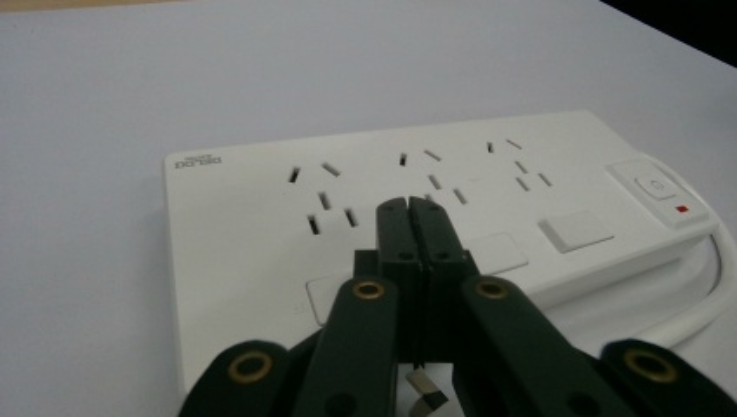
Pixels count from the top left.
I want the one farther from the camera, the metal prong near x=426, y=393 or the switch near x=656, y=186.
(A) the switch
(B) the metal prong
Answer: (A)
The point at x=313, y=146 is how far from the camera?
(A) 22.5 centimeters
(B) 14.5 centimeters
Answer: (B)
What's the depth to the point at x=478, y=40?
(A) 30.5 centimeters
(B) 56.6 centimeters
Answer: (A)
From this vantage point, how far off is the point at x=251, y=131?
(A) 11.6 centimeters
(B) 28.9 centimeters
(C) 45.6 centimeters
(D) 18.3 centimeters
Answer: (D)
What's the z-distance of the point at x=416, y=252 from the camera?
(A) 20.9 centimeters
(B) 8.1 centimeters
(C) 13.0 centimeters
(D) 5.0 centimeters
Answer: (B)
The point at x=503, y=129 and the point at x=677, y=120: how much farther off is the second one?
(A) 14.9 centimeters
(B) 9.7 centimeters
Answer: (B)
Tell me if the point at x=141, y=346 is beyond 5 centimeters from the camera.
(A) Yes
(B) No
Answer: (A)
